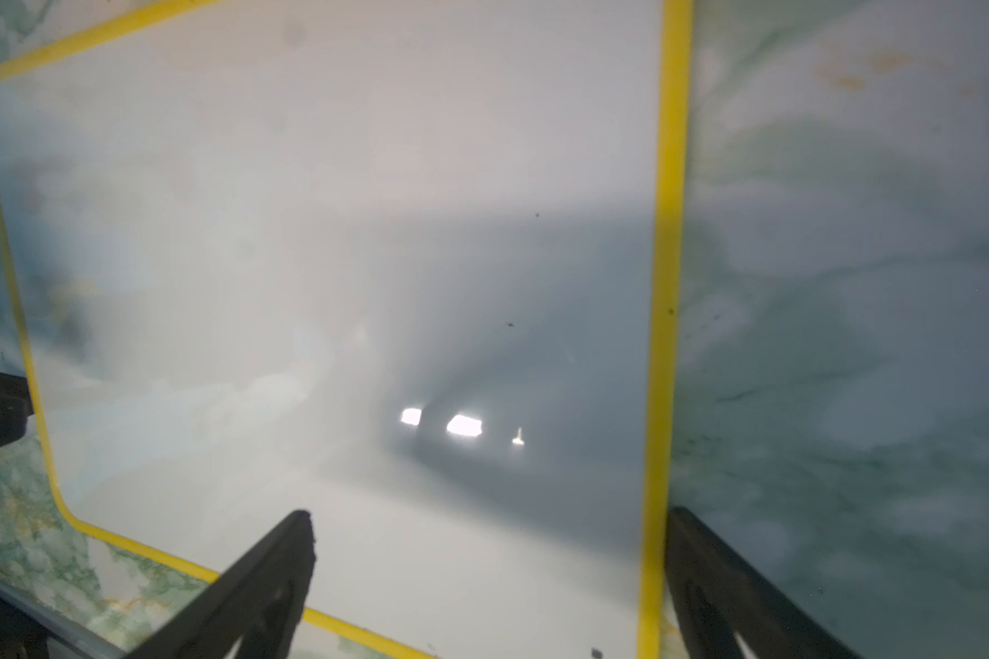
How far must you still advance to be level with the whiteboard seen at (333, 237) (cm)? Roughly is fine. Answer in a sentence.
The gripper's remaining advance to be level with the whiteboard is 5 cm.

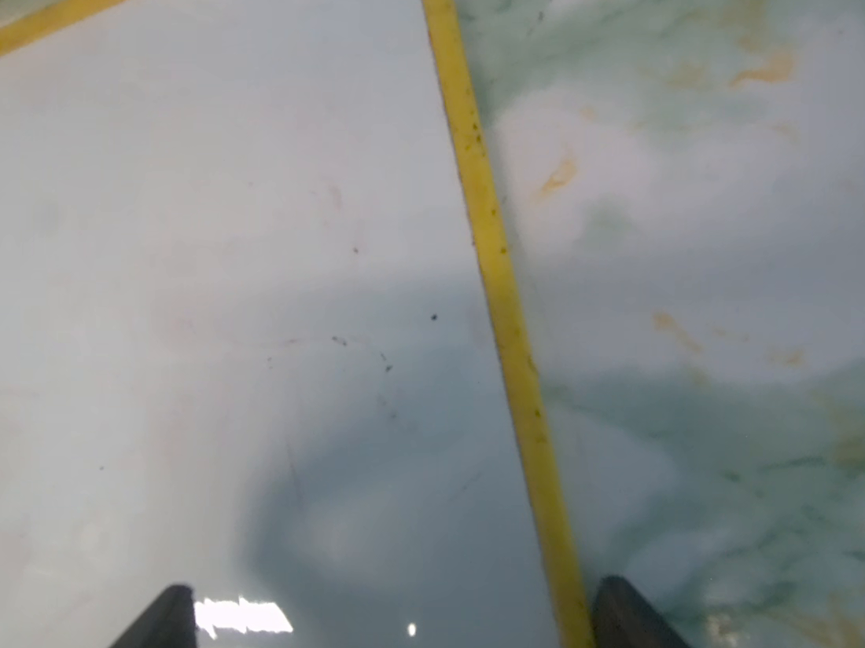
How far must you still advance to be level with the whiteboard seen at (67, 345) (cm)? Roughly is fine. Answer in a sentence.
The gripper's remaining advance to be level with the whiteboard is 5 cm.

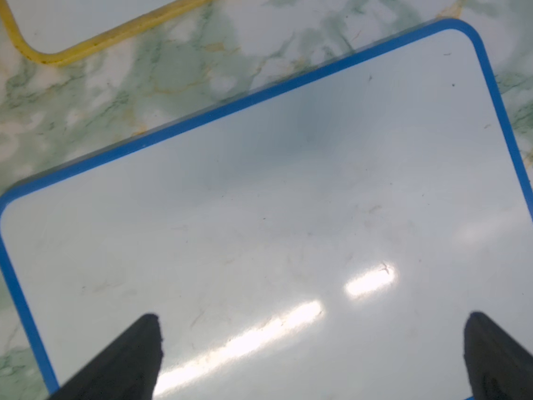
How far must you still advance to be level with the board seen at (313, 223) (cm)? Roughly is fine. Answer in a sentence.
The gripper's remaining advance to be level with the board seen at (313, 223) is 9 cm.

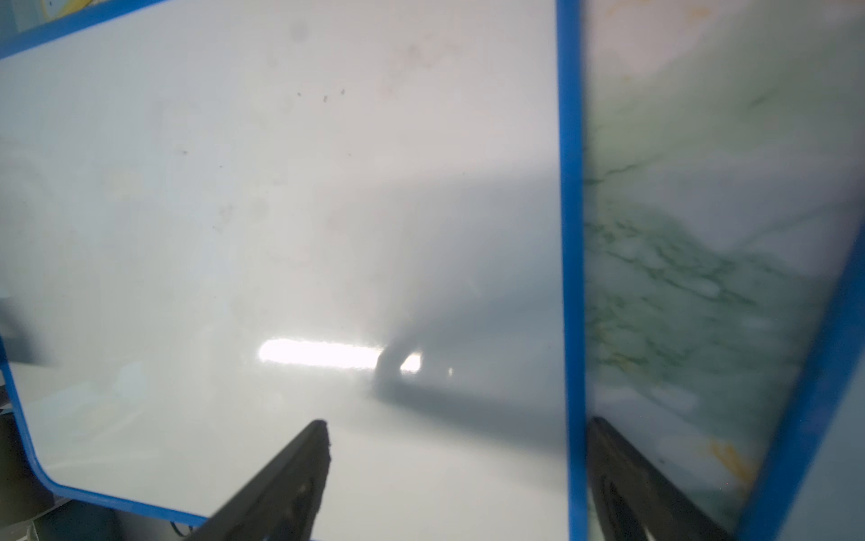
How far must you still advance to be level with the blue strip seen at (572, 226) (cm)? Roughly is fine. Answer in a sentence.
The gripper's remaining advance to be level with the blue strip seen at (572, 226) is 2 cm.

